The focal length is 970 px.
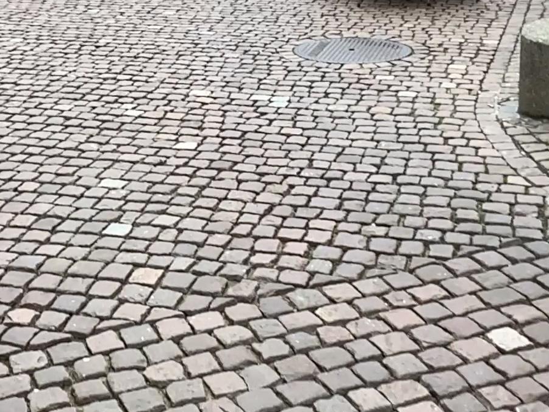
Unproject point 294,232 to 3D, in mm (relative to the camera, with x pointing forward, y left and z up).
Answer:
(3476, -71, -96)

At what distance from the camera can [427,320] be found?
9.49 feet

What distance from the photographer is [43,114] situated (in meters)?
4.85

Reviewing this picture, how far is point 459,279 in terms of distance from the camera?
10.3 feet

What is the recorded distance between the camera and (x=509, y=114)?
4.81m

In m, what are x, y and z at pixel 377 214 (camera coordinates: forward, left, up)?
(3.63, -0.37, -0.03)

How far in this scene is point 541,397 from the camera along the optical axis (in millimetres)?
2522

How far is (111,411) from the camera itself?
2464mm

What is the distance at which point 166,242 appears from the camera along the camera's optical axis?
3.40 metres

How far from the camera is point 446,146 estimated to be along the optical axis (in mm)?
4361

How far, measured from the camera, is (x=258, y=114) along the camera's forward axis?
4.83m

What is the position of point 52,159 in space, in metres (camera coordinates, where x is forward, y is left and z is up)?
(4.21, 0.98, 0.20)
